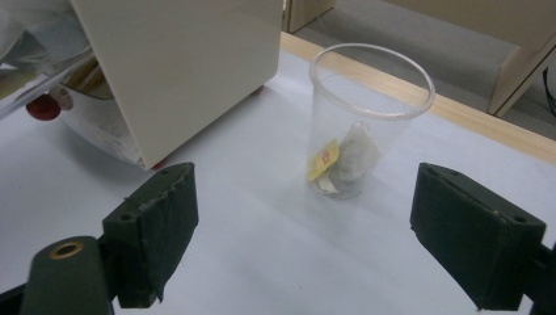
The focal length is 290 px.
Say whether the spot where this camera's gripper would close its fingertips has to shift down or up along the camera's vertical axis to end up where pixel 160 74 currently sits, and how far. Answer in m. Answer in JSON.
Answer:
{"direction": "up", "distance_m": 0.058}

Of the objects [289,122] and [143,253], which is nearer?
[143,253]

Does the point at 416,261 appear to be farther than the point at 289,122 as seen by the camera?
No

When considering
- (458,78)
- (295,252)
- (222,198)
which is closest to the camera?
(295,252)

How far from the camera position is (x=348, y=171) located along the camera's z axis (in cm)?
18.9

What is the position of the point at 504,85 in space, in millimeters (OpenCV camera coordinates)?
(1113, -354, 1381)

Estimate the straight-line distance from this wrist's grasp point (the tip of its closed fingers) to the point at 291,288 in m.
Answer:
0.095

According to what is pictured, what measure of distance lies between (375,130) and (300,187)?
0.290ft

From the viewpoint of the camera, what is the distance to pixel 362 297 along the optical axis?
0.175 metres

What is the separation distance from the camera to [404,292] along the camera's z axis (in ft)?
0.588

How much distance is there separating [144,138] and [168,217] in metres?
0.124

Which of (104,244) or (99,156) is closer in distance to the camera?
(104,244)

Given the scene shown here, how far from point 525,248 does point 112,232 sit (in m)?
0.091

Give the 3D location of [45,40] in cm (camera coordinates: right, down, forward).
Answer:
(-12.0, -6.1, 14.6)

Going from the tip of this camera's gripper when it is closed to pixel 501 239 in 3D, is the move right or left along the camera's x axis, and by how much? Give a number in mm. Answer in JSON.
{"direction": "right", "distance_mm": 41}

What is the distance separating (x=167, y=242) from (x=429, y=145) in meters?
0.259

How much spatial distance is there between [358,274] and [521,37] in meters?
1.484

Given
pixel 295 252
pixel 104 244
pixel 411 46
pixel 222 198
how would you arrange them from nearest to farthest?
pixel 104 244 → pixel 295 252 → pixel 222 198 → pixel 411 46

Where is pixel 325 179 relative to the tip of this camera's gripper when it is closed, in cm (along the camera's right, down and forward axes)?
(2.7, 0.7, 9.6)

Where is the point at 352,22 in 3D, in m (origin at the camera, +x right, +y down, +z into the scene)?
(0.503, -0.903, 1.892)

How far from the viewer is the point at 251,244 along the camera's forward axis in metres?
0.190

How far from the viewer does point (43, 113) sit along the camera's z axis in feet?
0.582

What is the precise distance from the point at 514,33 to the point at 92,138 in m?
1.556

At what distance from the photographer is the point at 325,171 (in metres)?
0.202

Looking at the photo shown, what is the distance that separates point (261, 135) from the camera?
0.254m

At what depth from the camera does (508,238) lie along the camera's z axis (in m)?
0.062

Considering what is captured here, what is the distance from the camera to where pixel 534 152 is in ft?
0.980
